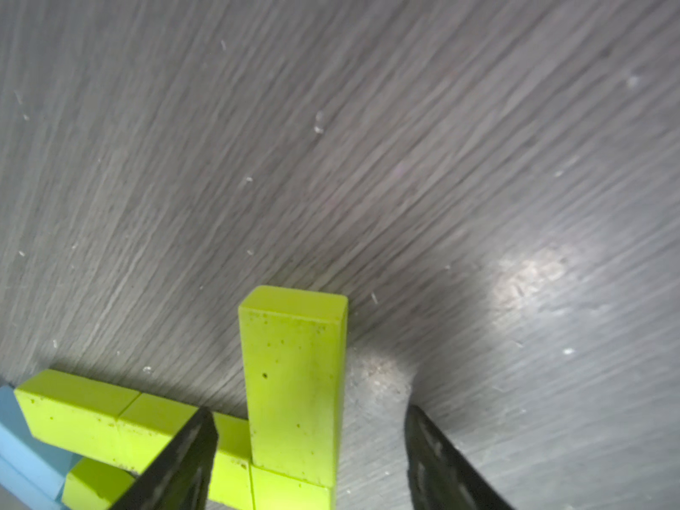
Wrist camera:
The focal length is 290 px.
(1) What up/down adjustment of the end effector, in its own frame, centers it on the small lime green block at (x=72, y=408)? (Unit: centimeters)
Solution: The gripper's vertical error to the small lime green block at (x=72, y=408), expressed in its own frame, is 2.4 centimetres down.
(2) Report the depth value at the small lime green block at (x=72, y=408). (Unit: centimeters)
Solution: Relative to the camera, the small lime green block at (x=72, y=408) sits at a depth of 12.5 centimetres.
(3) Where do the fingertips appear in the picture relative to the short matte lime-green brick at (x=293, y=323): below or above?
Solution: The fingertips appear below the short matte lime-green brick at (x=293, y=323) in the picture.
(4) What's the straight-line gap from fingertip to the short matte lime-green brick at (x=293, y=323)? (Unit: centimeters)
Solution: The Euclidean distance from the gripper fingertips to the short matte lime-green brick at (x=293, y=323) is 4.0 centimetres.
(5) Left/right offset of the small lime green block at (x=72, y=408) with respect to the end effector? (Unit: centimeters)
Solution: The arm's lateral step to align the jaws with the small lime green block at (x=72, y=408) is 10.8 centimetres left.
